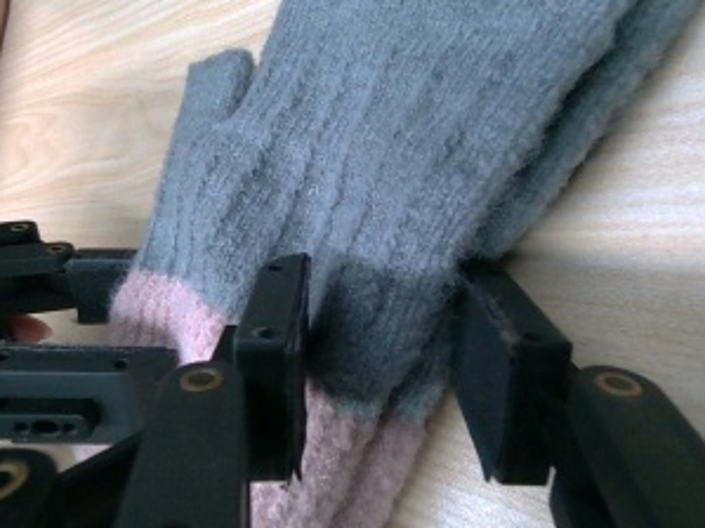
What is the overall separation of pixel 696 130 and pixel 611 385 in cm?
5.4

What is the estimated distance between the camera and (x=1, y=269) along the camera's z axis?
0.469 ft

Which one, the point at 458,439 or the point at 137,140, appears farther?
the point at 137,140

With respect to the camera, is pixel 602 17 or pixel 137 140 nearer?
pixel 602 17

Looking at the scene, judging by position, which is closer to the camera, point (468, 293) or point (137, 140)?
point (468, 293)

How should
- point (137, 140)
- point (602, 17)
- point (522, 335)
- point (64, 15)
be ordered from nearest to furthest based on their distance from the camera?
point (522, 335) → point (602, 17) → point (137, 140) → point (64, 15)

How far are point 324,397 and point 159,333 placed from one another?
5.0 cm

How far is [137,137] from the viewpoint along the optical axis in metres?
0.210

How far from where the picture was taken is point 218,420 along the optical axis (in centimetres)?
5.8

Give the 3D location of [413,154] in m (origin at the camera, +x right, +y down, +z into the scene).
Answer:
(0.012, -0.022, 0.103)

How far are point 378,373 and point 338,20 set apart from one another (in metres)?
0.085

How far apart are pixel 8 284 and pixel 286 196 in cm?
10.2

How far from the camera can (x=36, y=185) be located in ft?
0.888

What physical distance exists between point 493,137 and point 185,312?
0.265 feet

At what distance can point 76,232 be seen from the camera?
0.765 ft

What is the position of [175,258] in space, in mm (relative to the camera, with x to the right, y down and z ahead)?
(-45, -2, 127)

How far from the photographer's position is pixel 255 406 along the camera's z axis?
0.070 meters

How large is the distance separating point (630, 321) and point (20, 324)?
0.182m

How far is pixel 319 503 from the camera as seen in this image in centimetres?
9.8

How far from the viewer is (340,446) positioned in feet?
0.319

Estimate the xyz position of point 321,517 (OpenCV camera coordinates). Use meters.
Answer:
(-0.006, 0.046, 0.094)

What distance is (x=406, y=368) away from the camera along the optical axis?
0.095m

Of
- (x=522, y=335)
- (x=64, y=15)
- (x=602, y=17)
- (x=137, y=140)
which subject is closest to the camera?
(x=522, y=335)
